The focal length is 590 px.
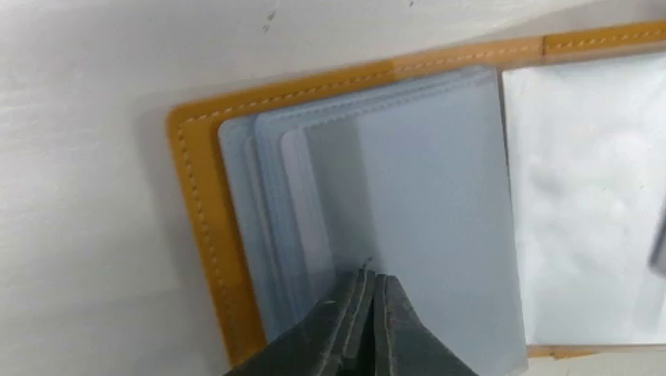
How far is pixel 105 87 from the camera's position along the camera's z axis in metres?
0.134

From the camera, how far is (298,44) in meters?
0.144

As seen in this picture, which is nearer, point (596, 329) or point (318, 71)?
point (318, 71)

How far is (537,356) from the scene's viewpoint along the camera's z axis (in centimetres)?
18.4

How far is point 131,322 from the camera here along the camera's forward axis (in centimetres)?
14.9

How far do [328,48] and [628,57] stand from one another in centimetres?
7.7

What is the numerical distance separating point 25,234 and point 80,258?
0.013 m

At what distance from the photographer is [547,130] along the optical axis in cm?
15.4

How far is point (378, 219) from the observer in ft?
0.484

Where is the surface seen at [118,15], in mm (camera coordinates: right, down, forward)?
(-45, -36, 131)

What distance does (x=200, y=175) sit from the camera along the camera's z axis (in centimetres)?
14.1

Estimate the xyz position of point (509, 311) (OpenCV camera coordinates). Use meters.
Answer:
(0.051, 0.036, 0.165)

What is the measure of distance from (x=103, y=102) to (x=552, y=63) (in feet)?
0.361

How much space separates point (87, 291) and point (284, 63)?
0.234 feet

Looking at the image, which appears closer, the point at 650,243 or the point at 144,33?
the point at 144,33

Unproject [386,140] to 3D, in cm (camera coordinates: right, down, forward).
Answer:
(1.3, -1.1, 14.4)

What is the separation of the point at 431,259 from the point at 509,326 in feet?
0.115

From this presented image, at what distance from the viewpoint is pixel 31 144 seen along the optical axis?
13.2cm

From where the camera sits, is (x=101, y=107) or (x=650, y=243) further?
(x=650, y=243)

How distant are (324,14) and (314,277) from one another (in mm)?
64

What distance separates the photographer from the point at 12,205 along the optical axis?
134mm
